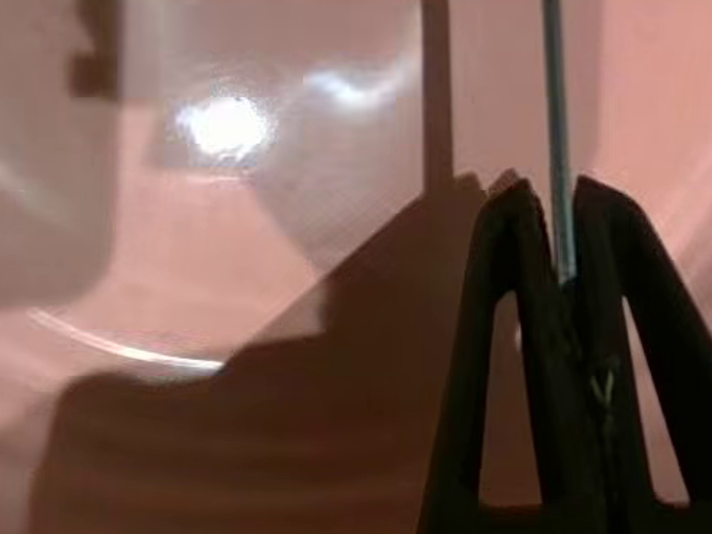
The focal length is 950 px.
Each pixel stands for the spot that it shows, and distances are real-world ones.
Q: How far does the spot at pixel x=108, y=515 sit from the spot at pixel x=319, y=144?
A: about 5.5cm
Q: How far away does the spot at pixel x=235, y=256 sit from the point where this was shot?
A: about 13.0cm
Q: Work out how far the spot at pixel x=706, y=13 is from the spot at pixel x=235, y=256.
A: about 8.3cm
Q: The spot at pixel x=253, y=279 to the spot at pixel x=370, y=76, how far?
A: about 3.3cm
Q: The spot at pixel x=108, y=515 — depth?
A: about 11.9cm
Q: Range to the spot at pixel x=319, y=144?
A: about 13.2cm
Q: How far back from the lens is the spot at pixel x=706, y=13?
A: about 14.5cm
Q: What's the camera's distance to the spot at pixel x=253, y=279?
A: about 13.0cm
